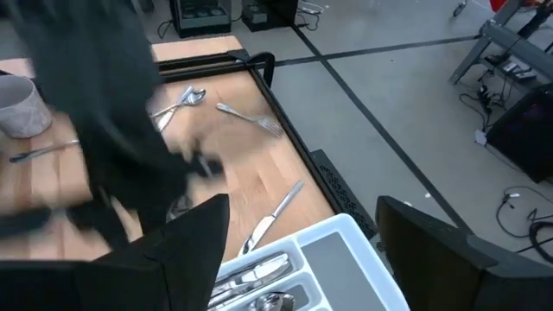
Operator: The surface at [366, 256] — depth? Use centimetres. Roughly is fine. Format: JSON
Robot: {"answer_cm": 51}
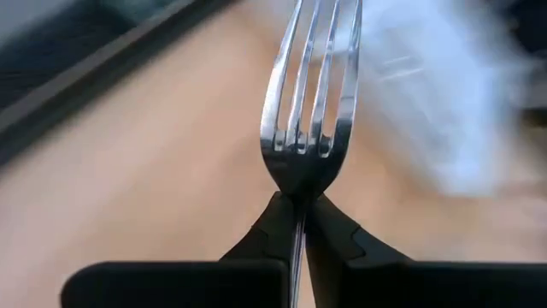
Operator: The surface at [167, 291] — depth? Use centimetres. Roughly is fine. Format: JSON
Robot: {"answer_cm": 4}
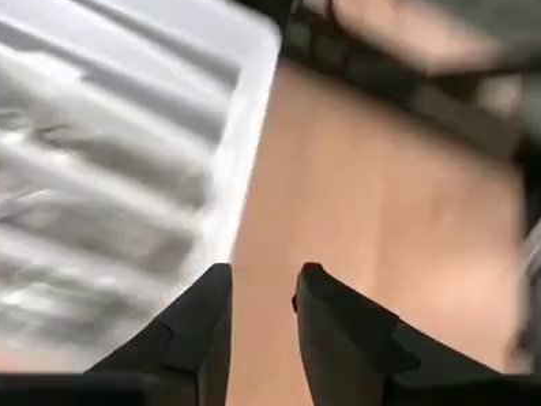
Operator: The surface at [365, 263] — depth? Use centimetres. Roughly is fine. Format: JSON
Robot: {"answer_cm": 41}
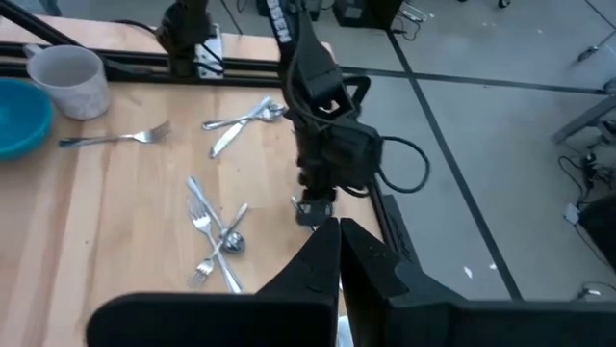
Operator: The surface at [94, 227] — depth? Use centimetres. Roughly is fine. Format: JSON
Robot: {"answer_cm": 49}
